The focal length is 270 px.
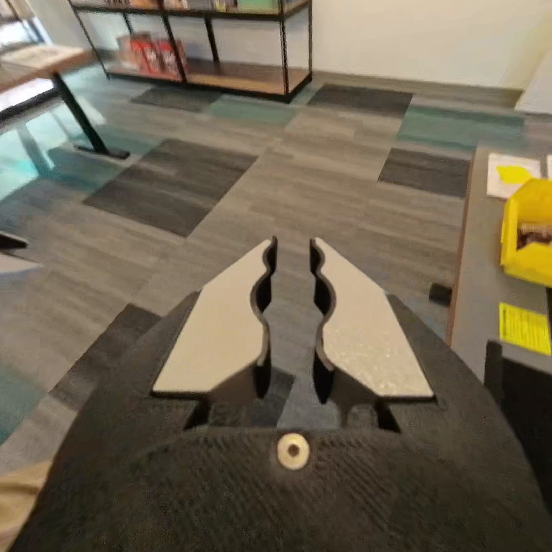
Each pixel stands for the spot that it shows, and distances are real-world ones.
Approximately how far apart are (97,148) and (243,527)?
2873 mm

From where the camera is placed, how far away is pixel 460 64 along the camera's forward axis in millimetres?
2183

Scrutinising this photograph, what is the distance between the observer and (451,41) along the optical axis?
82.81 inches

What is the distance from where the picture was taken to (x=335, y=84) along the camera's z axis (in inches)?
108.23

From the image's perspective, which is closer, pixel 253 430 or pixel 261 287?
pixel 253 430

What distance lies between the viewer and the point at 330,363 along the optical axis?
0.233ft

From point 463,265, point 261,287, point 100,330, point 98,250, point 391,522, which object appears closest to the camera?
point 391,522

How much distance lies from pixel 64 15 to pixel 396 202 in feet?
15.514

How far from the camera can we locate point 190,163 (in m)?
2.120

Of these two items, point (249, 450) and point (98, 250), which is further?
point (98, 250)

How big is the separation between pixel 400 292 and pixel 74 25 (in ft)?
16.714

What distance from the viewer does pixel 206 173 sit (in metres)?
2.029

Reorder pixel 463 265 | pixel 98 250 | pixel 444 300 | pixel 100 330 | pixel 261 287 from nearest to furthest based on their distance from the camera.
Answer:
pixel 261 287
pixel 463 265
pixel 444 300
pixel 100 330
pixel 98 250

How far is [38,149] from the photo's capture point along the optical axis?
2459mm

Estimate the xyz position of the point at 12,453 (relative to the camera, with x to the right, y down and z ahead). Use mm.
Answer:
(-959, 644, 1108)

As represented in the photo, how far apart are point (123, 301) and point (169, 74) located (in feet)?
9.403

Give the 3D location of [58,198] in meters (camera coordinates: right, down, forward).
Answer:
(-1.530, -0.560, 2.023)

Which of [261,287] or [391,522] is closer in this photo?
[391,522]

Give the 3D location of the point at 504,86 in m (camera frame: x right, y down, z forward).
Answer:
(1.989, -1.656, 2.155)

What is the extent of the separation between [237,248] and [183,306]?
1.500 metres

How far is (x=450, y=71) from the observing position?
225.7cm

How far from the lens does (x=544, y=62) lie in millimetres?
1823

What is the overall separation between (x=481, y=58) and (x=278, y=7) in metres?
1.749
